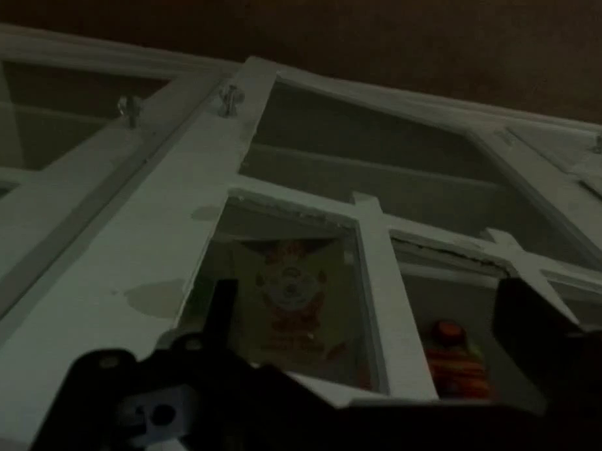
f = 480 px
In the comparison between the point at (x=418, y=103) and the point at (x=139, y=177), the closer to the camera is the point at (x=139, y=177).
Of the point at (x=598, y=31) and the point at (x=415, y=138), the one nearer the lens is the point at (x=415, y=138).
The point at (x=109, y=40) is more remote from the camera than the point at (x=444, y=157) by 26.3 centimetres.
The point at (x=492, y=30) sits 98.2 centimetres from the camera.
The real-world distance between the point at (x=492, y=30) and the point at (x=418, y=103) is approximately 19.5 centimetres.
